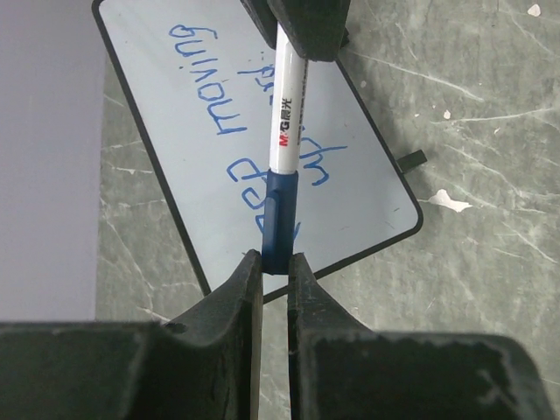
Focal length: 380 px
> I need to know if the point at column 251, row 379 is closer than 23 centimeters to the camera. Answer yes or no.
Yes.
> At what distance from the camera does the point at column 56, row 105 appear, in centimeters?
61.3
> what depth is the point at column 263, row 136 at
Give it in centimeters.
32.8
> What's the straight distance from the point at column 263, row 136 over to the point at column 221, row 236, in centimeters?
9.8
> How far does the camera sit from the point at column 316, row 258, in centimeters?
30.1
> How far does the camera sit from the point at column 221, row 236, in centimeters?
28.7
